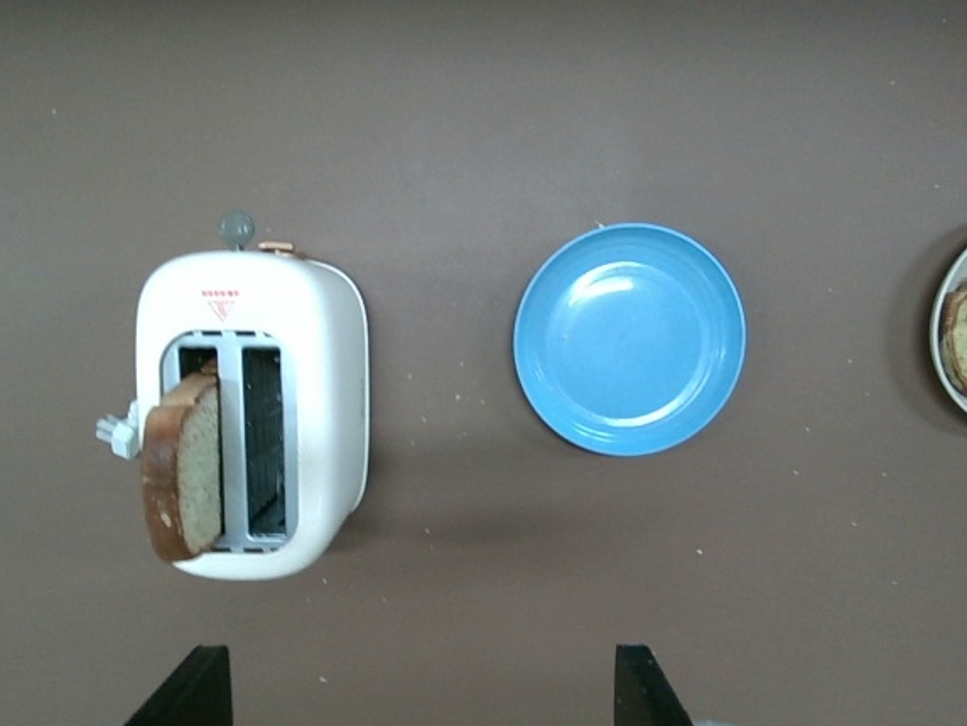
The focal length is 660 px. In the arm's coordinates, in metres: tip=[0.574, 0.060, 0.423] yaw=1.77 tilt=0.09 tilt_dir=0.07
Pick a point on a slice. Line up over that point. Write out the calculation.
Slice: pixel (181, 439)
Going straight down, the gripper lands at: (460, 397)
Offset right in the picture ~ -0.152 m
Offset up in the picture ~ 0.013 m (measured in the arm's xy plane; from this camera angle, the point appears below the landing spot)
Picture right, in the arm's axes = (cos(yaw), sin(yaw)) = (cos(1.77), sin(1.77)) = (-0.198, 0.980)
Picture up, in the arm's axes = (-sin(yaw), cos(yaw)) = (-0.980, -0.198)
Move = offset right * picture right + offset up * picture up = -0.152 * (-0.198, 0.980) + 0.013 * (-0.980, -0.198) = (0.017, -0.152) m
New position = tip + move = (0.574, 0.060) + (0.017, -0.152) = (0.591, -0.092) m
Distance to move = sqrt(0.017**2 + (-0.152)**2) = 0.153 m
Lined up to begin with (within 0.02 m)? 0.153 >= 0.02, so no
